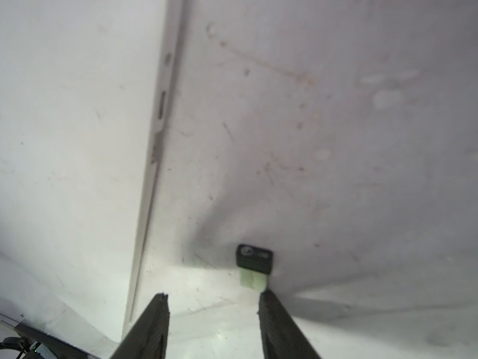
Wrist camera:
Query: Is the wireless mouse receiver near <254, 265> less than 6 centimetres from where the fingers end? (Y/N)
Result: Y.
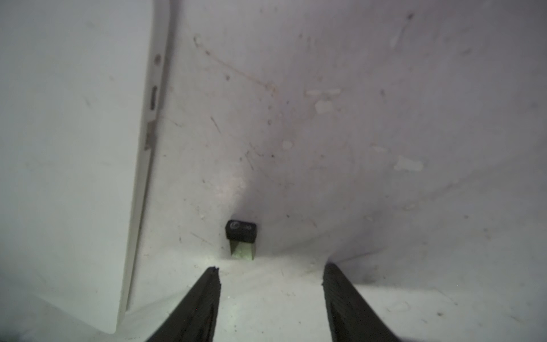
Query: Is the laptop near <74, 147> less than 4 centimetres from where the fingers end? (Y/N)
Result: N.
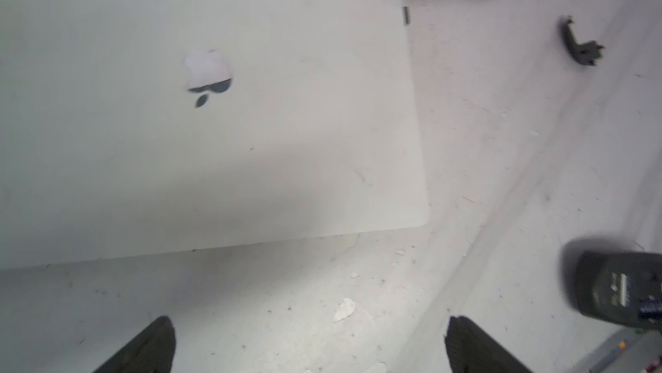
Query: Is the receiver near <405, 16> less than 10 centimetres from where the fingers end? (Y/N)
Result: N.
